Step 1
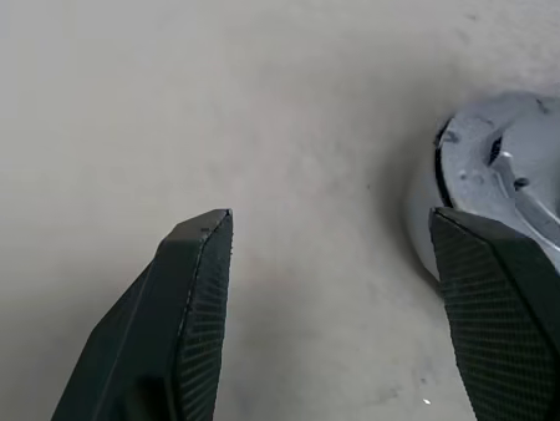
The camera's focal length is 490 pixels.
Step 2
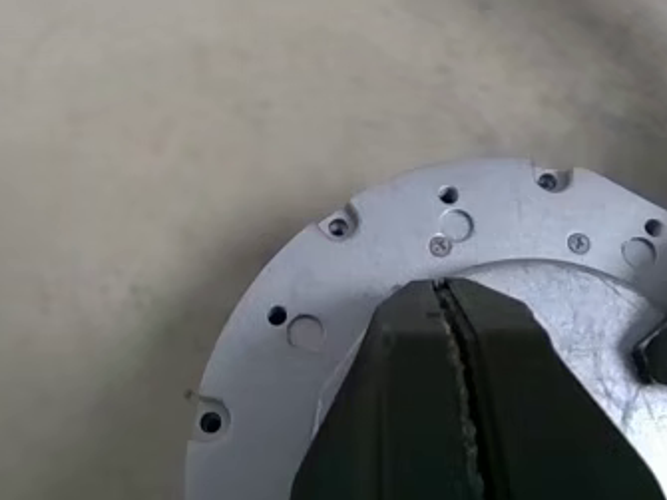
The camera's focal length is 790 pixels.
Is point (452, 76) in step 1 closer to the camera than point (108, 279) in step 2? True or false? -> False.
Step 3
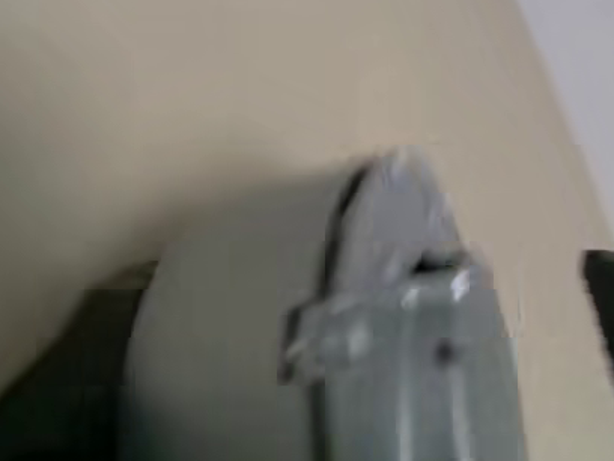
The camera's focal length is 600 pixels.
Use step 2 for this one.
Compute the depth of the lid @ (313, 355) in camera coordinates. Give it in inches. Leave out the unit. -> 4.2
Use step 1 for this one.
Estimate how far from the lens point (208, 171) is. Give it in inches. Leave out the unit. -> 7.0
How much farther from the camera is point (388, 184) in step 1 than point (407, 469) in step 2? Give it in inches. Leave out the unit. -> 5.1
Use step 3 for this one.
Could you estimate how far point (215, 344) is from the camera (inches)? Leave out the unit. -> 2.6
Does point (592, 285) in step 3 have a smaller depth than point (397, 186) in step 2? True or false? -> True.
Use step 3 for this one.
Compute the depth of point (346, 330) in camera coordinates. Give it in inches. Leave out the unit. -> 2.4
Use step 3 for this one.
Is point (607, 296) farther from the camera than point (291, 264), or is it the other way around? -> point (607, 296)
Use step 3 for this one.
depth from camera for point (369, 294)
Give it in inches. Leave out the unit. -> 2.5
